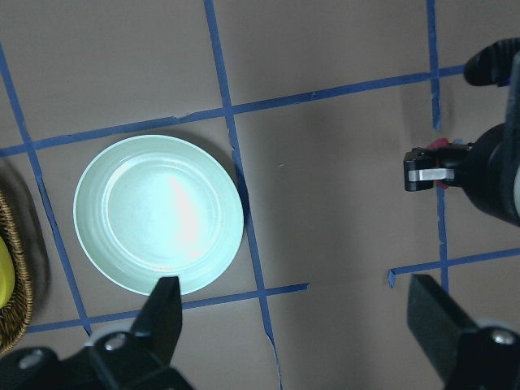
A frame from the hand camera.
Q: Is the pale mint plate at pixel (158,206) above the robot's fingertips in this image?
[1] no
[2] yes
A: [2] yes
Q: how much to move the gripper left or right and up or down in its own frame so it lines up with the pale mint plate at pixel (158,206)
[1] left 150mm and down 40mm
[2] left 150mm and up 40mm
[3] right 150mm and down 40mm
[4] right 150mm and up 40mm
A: [1] left 150mm and down 40mm
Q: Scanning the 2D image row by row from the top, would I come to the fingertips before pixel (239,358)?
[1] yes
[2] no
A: [1] yes
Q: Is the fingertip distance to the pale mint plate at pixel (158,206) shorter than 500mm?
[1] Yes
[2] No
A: [1] Yes
